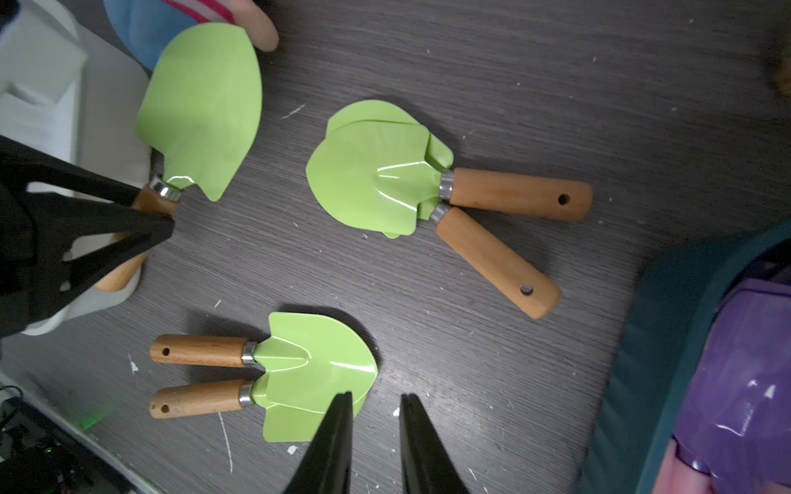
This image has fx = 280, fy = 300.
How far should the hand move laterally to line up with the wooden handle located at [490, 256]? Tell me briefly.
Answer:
64 millimeters right, approximately.
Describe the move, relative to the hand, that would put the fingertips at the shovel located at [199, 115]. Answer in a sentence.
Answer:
The shovel located at [199, 115] is 116 millimeters left, 80 millimeters up and 126 millimeters forward.
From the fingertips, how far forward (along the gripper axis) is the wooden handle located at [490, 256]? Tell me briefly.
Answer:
85 millimeters more.
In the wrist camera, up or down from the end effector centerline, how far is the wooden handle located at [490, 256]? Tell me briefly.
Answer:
10 millimeters up in the wrist view.
